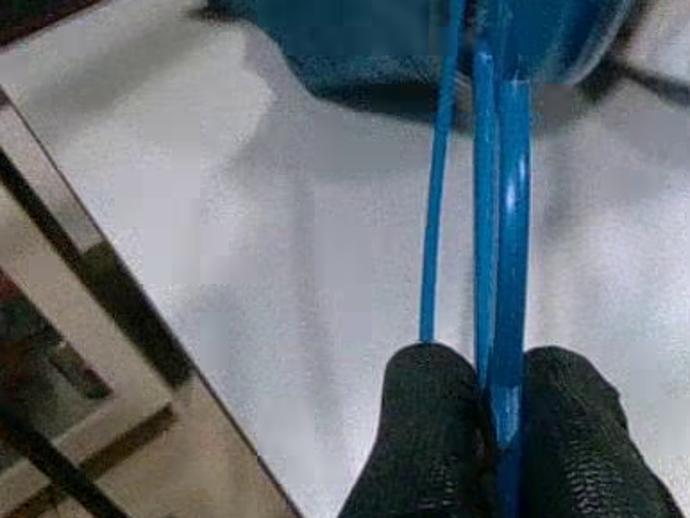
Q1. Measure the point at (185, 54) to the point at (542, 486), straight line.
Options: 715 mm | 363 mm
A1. 363 mm

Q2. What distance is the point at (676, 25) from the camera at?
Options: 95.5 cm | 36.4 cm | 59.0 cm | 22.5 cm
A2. 22.5 cm

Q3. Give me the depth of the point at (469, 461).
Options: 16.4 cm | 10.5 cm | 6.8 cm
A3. 6.8 cm

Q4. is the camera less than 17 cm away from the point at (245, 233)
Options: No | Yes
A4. No

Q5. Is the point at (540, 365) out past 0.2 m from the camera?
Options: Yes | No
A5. No

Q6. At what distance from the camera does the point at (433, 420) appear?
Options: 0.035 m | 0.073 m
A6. 0.073 m

